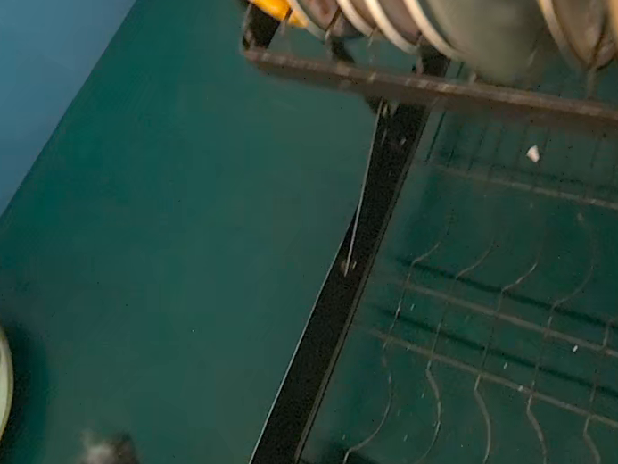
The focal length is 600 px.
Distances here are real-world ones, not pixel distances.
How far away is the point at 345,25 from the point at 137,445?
16.12 inches

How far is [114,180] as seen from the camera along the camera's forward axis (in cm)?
66.7

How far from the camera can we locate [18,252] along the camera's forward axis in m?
0.695

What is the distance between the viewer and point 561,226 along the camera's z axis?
42.4cm

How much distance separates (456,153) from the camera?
0.484 meters

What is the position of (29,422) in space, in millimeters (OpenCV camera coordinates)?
(-238, 148, 604)

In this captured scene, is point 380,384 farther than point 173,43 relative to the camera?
No

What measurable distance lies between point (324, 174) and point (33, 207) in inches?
13.99

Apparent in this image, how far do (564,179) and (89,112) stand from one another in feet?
1.787

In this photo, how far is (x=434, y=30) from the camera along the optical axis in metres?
0.194

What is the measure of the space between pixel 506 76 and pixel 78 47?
69.4cm

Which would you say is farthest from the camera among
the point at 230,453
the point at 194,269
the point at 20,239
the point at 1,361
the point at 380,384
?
the point at 20,239

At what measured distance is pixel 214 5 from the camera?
2.298ft

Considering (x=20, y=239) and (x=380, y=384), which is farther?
(x=20, y=239)

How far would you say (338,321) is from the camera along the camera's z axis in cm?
44.2

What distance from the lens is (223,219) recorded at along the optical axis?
581 mm

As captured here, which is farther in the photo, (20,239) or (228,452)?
(20,239)

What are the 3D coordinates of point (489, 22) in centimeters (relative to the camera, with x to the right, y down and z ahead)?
(6.0, -6.5, 18.7)

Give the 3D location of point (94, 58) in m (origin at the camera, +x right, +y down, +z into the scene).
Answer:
(-0.273, -0.216, 0.800)

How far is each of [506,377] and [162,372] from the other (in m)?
0.290

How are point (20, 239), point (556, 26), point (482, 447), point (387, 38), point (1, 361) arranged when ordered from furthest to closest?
point (20, 239), point (1, 361), point (482, 447), point (387, 38), point (556, 26)

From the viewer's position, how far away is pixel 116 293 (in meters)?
0.611

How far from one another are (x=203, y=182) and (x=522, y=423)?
0.355 meters
